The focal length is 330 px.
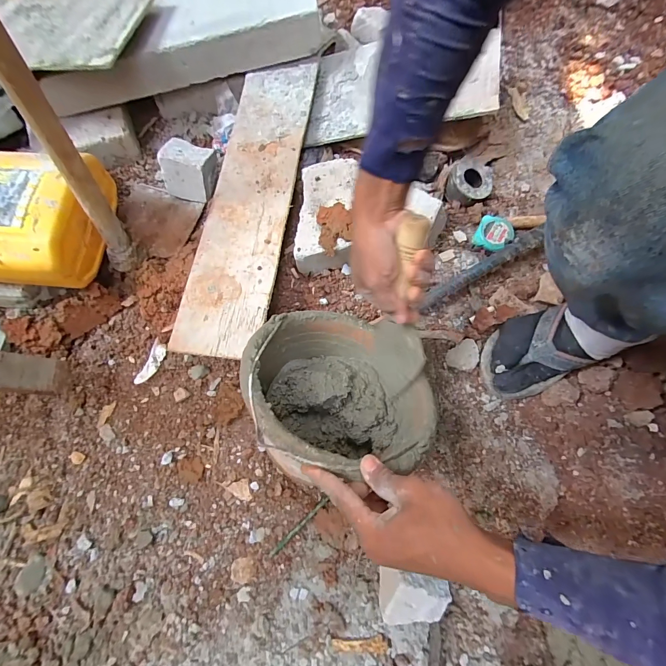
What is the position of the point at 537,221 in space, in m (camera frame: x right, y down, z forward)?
(0.367, -0.200, 0.600)

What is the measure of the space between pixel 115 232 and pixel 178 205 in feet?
0.545

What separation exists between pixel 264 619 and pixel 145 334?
0.496 m

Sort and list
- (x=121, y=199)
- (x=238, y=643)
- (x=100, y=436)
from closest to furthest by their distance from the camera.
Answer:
1. (x=238, y=643)
2. (x=100, y=436)
3. (x=121, y=199)

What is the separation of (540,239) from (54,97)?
3.074 feet

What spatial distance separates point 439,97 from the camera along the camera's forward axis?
11.48 inches

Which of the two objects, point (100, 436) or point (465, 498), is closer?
point (465, 498)

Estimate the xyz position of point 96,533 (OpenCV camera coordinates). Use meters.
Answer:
(-0.365, 0.309, 0.514)

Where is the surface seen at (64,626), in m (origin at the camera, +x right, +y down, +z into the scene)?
(-0.377, 0.412, 0.468)

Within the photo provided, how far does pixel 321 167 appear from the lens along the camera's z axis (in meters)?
0.627

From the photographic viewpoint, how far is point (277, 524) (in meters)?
0.506

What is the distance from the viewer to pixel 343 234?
56.8cm

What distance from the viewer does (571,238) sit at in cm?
20.9

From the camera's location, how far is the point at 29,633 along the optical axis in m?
0.462

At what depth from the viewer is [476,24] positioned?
10.19 inches

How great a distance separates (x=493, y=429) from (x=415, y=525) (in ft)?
1.051

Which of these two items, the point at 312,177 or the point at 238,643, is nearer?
the point at 238,643

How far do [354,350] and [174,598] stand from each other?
1.434 ft

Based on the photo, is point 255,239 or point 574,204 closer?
point 574,204

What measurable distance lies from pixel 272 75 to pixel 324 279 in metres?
0.454

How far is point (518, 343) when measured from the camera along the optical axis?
523 mm

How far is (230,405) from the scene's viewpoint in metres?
0.567

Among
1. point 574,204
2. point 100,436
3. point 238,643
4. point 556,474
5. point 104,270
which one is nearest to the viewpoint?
point 574,204
